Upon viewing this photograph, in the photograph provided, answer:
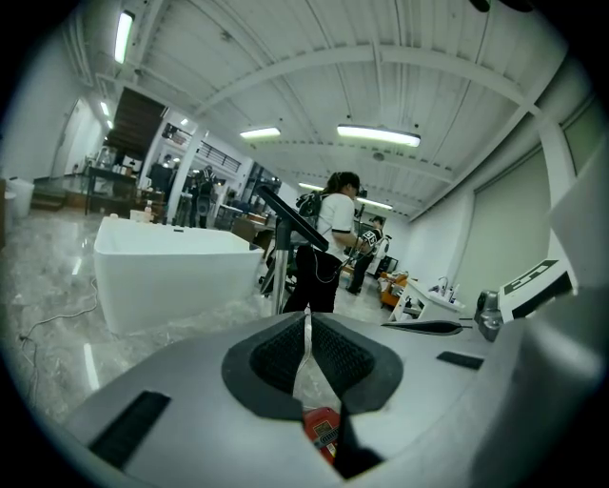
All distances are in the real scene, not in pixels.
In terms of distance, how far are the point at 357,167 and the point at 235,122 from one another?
10.799 ft

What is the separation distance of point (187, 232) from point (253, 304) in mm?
1049

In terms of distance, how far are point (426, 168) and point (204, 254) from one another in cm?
345.1

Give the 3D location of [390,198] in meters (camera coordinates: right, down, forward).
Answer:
(2.586, -1.307, 3.953)

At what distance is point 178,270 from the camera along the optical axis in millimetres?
768

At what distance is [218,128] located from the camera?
305.6 cm

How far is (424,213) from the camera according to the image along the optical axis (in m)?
3.627

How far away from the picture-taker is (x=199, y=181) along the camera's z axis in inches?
98.68

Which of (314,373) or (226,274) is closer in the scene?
(314,373)

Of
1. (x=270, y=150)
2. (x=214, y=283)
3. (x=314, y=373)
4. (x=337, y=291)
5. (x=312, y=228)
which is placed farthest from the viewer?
(x=270, y=150)

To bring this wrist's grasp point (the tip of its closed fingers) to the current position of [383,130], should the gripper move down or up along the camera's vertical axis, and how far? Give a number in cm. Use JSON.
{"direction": "up", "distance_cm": 152.7}

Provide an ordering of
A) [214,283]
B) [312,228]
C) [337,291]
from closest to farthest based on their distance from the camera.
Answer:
[312,228]
[214,283]
[337,291]

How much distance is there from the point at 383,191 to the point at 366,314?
11.802 feet

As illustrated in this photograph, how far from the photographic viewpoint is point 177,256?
74.6 centimetres

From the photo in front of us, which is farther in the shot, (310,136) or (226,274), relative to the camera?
(310,136)

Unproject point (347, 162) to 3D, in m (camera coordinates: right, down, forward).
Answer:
(1.048, -1.990, 3.294)

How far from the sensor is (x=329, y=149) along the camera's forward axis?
2.867 metres

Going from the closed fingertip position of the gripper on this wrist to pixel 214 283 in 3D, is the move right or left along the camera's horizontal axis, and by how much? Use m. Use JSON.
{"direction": "left", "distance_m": 0.796}

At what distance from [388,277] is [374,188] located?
2.729 meters

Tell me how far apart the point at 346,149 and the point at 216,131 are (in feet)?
12.091

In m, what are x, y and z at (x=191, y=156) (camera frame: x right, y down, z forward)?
(-2.873, -2.123, 2.733)

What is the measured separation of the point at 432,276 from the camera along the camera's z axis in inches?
82.14

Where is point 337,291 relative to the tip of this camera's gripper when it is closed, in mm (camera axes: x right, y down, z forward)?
(610, 940, 2629)

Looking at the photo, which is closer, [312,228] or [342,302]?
[312,228]

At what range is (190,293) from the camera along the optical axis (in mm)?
891

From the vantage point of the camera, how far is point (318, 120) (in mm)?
2142

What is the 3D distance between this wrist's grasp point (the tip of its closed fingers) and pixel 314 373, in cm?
121.0
